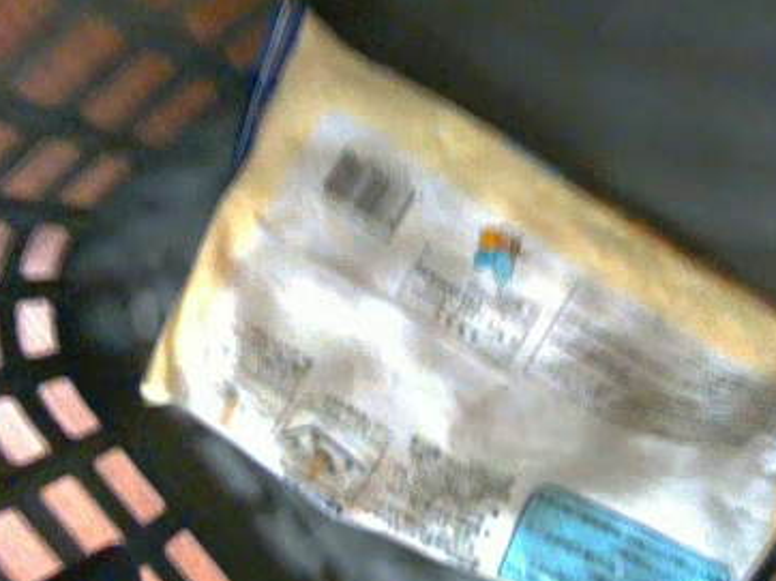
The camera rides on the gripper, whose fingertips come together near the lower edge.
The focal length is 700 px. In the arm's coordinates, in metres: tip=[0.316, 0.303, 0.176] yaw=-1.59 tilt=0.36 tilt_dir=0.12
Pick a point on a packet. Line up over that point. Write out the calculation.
Packet: pixel (536, 401)
Going straight down, the gripper lands at: (510, 406)
Gap right in the image ≈ 0.008 m
Gap up in the image ≈ 0.001 m
Image right, in the arm's axes = (cos(yaw), sin(yaw)) = (cos(-1.59), sin(-1.59)) = (-0.019, -1.000)
Image up, in the arm's axes = (-sin(yaw), cos(yaw)) = (1.000, -0.019)
Move = gap right × image right + gap up × image up = 0.008 × (-0.019, -1.000) + 0.001 × (1.000, -0.019) = (0.001, -0.008) m
Target = tip + move = (0.316, 0.303) + (0.001, -0.008) = (0.317, 0.295) m
Length of the move = √(0.001² + (-0.008)²) = 0.008 m
Lined up to begin with (within 0.02 m)? 0.008 < 0.02, so yes
